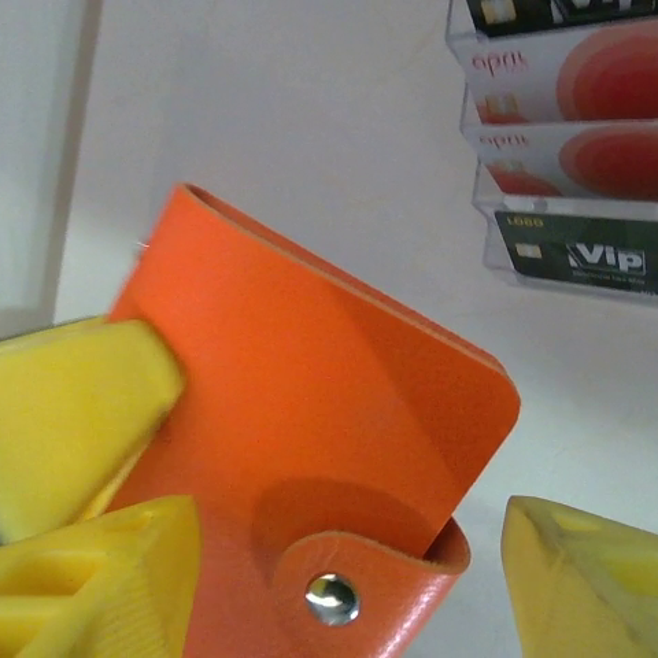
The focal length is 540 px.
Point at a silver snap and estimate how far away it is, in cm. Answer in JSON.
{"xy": [333, 599], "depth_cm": 9.6}
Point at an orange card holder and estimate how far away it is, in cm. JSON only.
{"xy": [329, 432], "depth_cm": 9.3}
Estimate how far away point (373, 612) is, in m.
0.095
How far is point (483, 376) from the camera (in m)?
0.086
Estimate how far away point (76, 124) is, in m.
0.563
